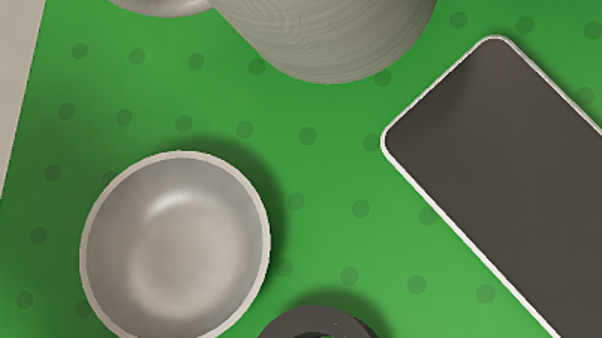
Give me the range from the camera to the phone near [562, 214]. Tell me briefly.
428 millimetres or so.

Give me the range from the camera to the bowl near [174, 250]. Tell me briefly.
477 millimetres or so.

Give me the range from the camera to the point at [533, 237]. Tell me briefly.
430 millimetres or so.

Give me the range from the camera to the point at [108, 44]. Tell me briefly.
514 millimetres or so.

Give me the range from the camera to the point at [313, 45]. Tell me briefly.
435 millimetres or so.

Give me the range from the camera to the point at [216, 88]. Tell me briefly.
494 millimetres or so.

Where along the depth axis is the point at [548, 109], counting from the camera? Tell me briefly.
Depth: 440 millimetres.

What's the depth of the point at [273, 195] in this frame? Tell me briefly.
I'd say 474 millimetres.

